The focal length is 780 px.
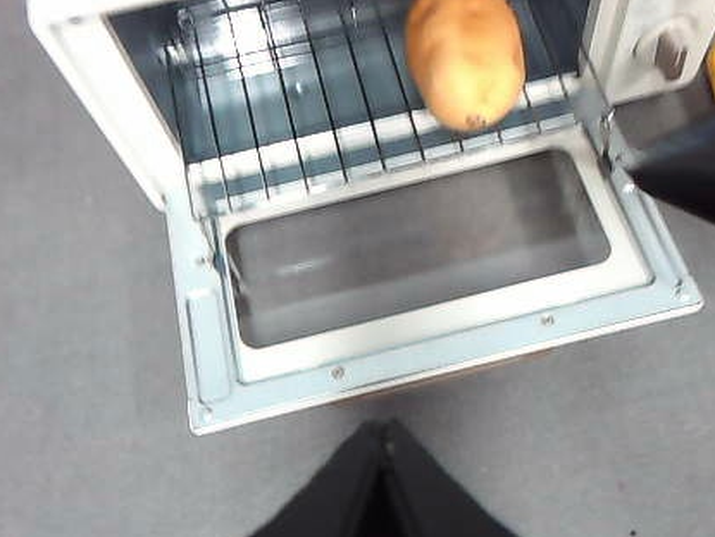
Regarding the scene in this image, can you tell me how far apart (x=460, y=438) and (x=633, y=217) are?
0.164 metres

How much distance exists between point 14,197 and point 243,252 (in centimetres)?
17.4

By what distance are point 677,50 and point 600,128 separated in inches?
2.42

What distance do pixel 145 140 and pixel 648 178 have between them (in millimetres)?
293

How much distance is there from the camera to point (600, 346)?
1.539 feet

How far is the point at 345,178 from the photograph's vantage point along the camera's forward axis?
19.25 inches

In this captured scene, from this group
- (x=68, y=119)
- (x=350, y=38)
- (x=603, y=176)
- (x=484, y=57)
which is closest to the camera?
(x=484, y=57)

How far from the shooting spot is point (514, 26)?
0.428 meters

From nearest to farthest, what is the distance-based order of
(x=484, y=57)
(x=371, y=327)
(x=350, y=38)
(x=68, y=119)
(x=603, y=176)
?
(x=484, y=57), (x=371, y=327), (x=603, y=176), (x=350, y=38), (x=68, y=119)

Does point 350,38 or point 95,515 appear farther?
point 350,38

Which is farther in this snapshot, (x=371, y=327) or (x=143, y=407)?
(x=143, y=407)

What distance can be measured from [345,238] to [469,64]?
0.157 metres

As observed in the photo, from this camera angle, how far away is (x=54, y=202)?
0.557 meters

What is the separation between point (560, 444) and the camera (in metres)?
0.446

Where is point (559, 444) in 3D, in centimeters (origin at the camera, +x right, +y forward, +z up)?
(11.6, 44.6, -10.2)

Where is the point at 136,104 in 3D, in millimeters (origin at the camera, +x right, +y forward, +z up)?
(-117, 421, 87)

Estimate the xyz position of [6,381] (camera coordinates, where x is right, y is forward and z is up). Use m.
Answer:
(-0.221, 0.500, -0.071)

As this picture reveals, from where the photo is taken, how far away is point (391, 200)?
530 mm

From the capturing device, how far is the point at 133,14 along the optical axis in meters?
0.438

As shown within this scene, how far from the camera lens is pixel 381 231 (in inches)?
20.46

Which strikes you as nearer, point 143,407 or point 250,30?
point 143,407

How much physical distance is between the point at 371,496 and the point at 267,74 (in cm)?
46.8

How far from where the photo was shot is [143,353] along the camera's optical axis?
0.499m
